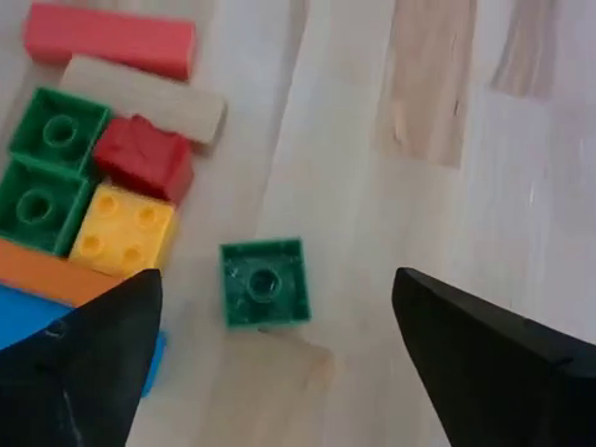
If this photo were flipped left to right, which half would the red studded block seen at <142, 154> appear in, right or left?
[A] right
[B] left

A

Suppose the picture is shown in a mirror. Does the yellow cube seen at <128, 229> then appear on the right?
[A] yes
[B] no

A

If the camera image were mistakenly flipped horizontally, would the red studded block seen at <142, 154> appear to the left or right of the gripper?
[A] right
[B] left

A

